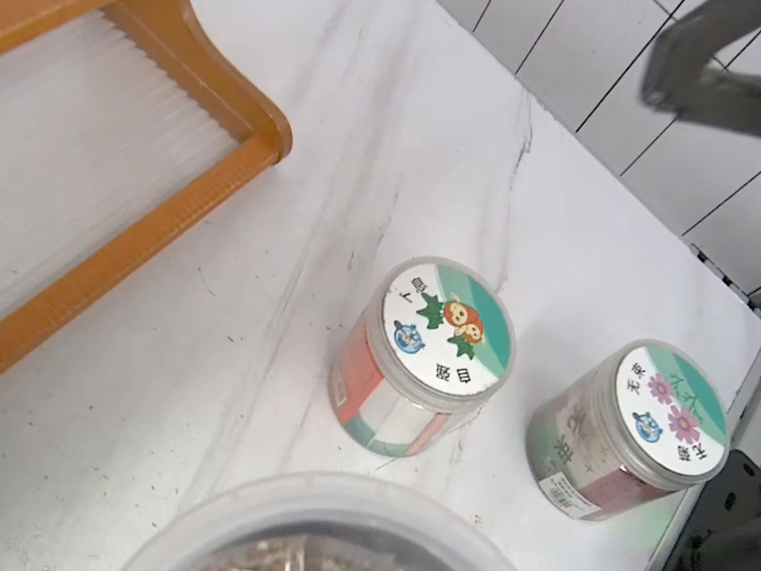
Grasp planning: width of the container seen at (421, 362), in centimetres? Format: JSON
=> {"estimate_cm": 7.5}
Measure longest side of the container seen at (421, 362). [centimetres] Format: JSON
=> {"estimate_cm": 11.0}
